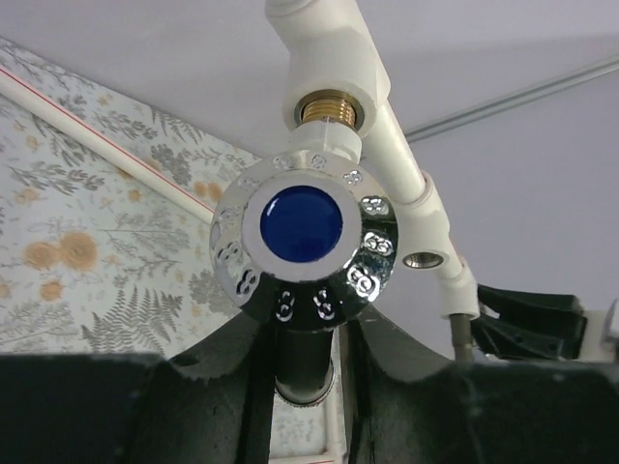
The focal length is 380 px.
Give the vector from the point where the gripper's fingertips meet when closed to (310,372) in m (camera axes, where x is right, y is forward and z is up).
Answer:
(0.001, -0.037, -0.022)

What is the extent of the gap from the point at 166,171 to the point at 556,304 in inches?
22.04

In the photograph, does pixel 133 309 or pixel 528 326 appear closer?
pixel 528 326

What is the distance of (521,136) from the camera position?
0.85 meters

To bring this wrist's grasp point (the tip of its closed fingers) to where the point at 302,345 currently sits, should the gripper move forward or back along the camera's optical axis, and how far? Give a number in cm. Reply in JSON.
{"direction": "back", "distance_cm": 4.4}

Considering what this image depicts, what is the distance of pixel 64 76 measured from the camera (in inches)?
18.56

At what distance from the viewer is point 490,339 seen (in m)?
0.44

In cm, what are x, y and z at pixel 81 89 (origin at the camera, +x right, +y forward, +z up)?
(-30.6, 49.0, 18.8)

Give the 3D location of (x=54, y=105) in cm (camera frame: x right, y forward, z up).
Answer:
(-31.2, 44.8, 15.2)

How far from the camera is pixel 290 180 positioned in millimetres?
86

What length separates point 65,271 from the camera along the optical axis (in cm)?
41.4

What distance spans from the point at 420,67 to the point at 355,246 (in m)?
0.68

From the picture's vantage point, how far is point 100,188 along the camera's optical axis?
47.9 centimetres

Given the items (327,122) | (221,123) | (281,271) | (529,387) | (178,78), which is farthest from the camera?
(221,123)

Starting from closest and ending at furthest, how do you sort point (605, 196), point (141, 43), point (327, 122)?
1. point (327, 122)
2. point (141, 43)
3. point (605, 196)

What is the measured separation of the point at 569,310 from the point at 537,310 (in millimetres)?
32

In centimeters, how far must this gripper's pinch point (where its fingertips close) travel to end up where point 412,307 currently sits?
83.7

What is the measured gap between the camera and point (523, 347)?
0.42 meters

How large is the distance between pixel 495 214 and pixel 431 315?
0.28 meters

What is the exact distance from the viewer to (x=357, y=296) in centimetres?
8.0

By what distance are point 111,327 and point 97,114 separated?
281mm

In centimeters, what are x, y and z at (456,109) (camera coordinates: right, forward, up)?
(32.6, 87.3, 28.6)

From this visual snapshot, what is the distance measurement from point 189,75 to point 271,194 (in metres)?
0.55

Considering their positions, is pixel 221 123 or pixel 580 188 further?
pixel 580 188

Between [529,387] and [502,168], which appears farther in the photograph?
[502,168]

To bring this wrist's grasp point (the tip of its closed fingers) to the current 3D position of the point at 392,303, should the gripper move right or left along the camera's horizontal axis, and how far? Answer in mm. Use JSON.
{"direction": "right", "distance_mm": 24}

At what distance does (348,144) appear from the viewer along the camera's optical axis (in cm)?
13.6
